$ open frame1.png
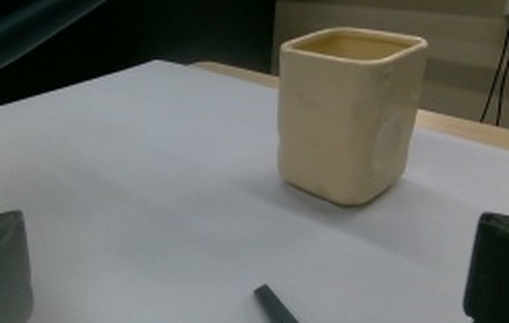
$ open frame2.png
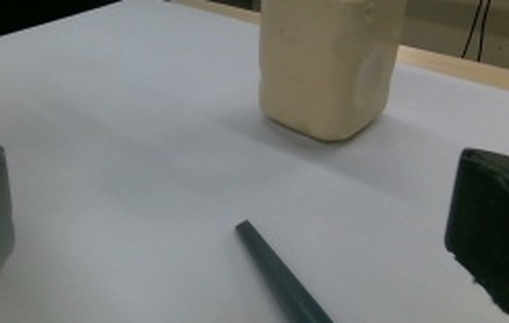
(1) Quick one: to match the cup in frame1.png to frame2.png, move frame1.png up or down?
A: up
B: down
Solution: A
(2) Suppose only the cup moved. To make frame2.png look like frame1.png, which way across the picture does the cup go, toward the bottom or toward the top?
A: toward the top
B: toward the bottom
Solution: B
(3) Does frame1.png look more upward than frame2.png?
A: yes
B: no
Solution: A
